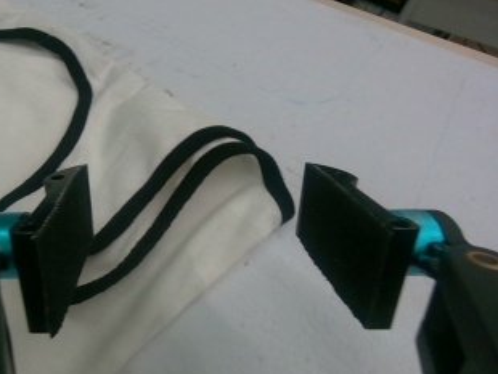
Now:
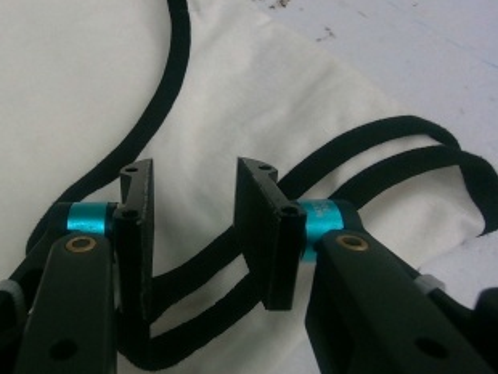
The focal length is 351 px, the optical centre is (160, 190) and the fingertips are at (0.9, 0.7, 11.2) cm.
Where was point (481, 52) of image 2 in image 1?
[284, 93]
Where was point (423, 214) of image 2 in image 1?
[248, 207]
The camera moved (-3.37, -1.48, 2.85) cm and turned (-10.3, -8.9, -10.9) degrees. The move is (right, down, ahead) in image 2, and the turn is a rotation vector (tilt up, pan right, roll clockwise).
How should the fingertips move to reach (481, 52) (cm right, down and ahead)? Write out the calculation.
Same point in image 1: (284, 93)
Lens distortion: small
Corrected for the turn = (284, 93) rotated by (10.3, 8.9, 10.9) degrees = (386, 46)
Parallax in x = 386 - 481 = -95 px
Pixels from centre = 386 - 160 = 226 px
Depth = (focal length * move right - pixels from centre * move ahead) / parallax = (351 * (-3.37) - 226 * 2.85) / (-95) = (-1182.87 - 644.1) / (-95) = -1826.97 / (-95) = 19.2 cm
Right of the camera ≈ 17.7 cm
Down from the camera ≈ -7.6 cm
From the fingertips = (right, down, depth) - fingertips = (17.7, -7.6, 19.2) - (0.9, 0.7, 11.2) = (16.8, -8.3, 8.0) cm
Between the fingers? no
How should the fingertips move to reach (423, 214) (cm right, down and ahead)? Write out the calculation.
Same point in image 1: (248, 207)
Lens distortion: small
Corrected for the turn = (248, 207) rotated by (10.3, 8.9, 10.9) degrees = (310, 166)
Parallax in x = 310 - 423 = -113 px
Pixels from centre = 310 - 160 = 150 px
Depth = (focal length * move right - pixels from centre * move ahead) / parallax = (351 * (-3.37) - 150 * 2.85) / (-113) = (-1182.87 - 427.5) / (-113) = -1610.37 / (-113) = 14.3 cm
Right of the camera ≈ 10.9 cm
Down from the camera ≈ 1.0 cm
From the fingertips = (right, down, depth) - fingertips = (10.9, 1.0, 14.3) - (0.9, 0.7, 11.2) = (10.0, 0.3, 3.1) cm
Between the fingers? no
